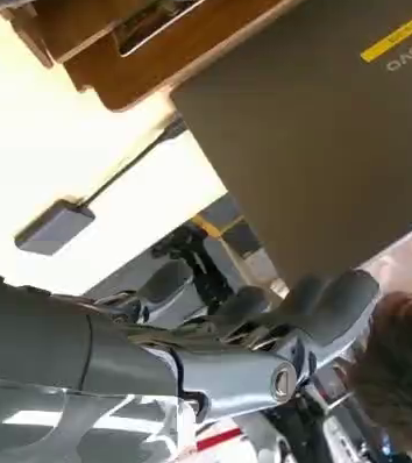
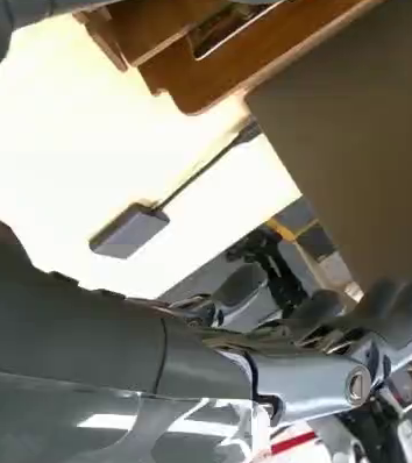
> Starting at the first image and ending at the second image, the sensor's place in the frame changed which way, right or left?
right
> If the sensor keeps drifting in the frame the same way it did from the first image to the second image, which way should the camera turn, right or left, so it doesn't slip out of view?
right
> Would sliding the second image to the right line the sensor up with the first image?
no
